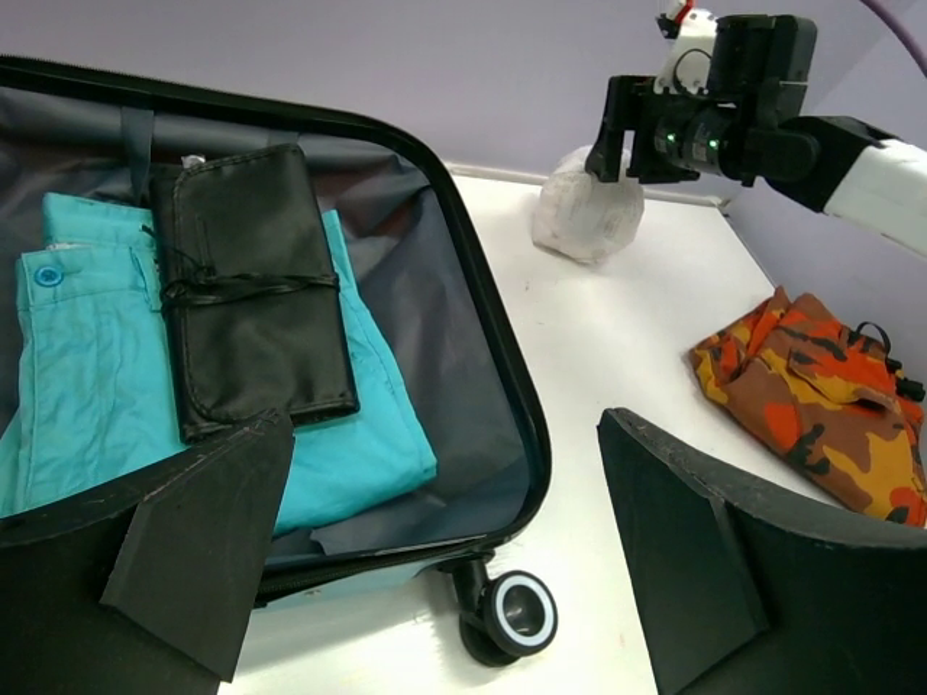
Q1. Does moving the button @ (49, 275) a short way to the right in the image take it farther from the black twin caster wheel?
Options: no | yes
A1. no

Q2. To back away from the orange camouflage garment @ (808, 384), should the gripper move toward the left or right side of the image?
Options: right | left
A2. left

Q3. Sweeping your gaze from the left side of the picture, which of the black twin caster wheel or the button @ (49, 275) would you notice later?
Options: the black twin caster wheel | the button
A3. the black twin caster wheel

